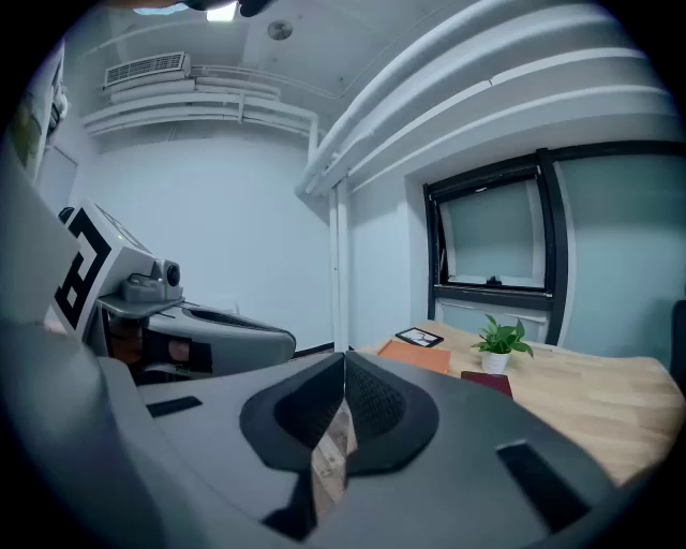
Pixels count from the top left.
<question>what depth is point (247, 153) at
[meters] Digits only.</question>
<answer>1.43</answer>
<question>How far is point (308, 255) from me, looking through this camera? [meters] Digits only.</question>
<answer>1.91</answer>
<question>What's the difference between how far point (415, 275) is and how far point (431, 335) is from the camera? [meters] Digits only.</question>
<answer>0.38</answer>
